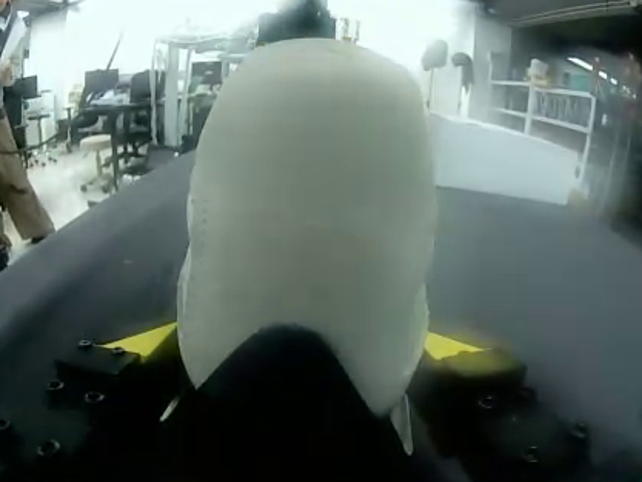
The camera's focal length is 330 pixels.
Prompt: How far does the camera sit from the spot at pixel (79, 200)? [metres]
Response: The distance from the camera to the spot at pixel (79, 200) is 2.05 m.

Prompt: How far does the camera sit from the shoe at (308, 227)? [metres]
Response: The distance from the camera to the shoe at (308, 227) is 0.06 m.

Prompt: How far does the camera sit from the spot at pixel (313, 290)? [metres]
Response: The distance from the camera to the spot at pixel (313, 290) is 0.07 m.

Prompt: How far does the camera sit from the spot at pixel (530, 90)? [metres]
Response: The distance from the camera to the spot at pixel (530, 90) is 3.20 m.

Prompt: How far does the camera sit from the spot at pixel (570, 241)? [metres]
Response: The distance from the camera to the spot at pixel (570, 241) is 0.31 m.

